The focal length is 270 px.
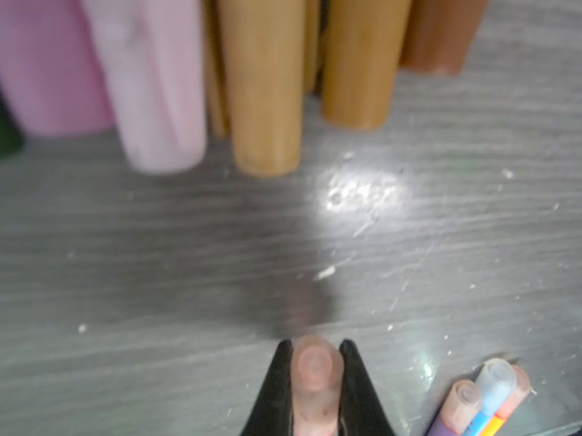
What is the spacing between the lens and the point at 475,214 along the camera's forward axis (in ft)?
0.266

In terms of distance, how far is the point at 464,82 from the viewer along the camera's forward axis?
57 mm

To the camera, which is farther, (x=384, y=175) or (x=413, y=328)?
(x=413, y=328)

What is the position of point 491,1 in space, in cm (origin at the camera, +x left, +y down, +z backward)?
(-4.0, -4.0, -4.9)

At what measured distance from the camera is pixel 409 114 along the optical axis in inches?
2.36

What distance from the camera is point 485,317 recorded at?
4.70 inches

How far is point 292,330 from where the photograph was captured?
0.099m

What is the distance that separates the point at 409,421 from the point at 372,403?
158mm

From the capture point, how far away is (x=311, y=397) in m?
0.074

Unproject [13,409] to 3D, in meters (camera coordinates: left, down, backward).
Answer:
(0.091, 0.059, -0.099)

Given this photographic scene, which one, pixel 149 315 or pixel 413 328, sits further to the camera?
pixel 413 328

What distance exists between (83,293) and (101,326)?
14 mm

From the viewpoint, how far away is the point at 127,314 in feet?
0.271

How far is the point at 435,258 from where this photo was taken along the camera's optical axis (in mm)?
90

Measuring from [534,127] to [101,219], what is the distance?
11.0 centimetres

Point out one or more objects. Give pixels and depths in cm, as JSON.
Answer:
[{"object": "grey wood-grain tabletop", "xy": [127, 266], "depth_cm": 7.3}, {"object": "translucent pinkish plastic pen cap", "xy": [313, 381], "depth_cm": 7.5}]

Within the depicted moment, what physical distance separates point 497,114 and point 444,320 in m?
0.085

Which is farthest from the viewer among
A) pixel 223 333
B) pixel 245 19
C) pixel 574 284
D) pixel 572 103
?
pixel 574 284
